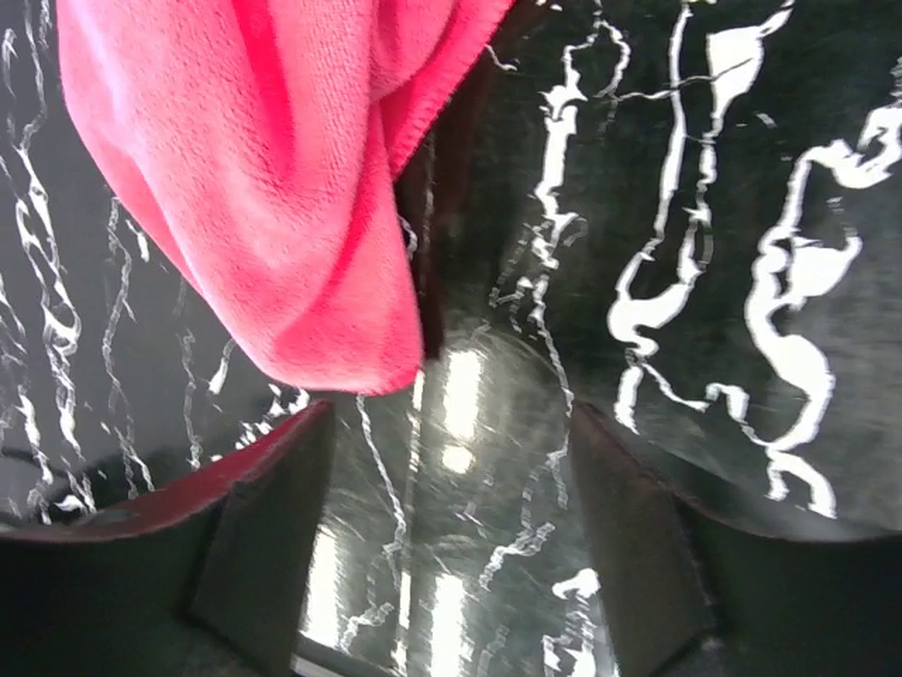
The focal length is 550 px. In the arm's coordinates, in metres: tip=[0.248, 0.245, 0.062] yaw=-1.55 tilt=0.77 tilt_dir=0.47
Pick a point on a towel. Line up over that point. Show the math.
Towel: pixel (251, 127)
Where the gripper would land: (509, 373)
Offset right in the picture: about -0.049 m
Offset up in the picture: about 0.076 m
Picture right, in the arm's axes = (cos(yaw), sin(yaw)) = (cos(-1.55), sin(-1.55)) = (0.021, -1.000)
Picture up, in the arm's axes = (-sin(yaw), cos(yaw)) = (1.000, 0.021)
Move = offset right * picture right + offset up * picture up = -0.049 * (0.021, -1.000) + 0.076 * (1.000, 0.021) = (0.075, 0.051) m
New position = tip + move = (0.248, 0.245) + (0.075, 0.051) = (0.323, 0.296) m
Length of the move = sqrt(0.075^2 + 0.051^2) = 0.091 m
Already lined up (within 0.02 m)? 0.091 >= 0.02, so no
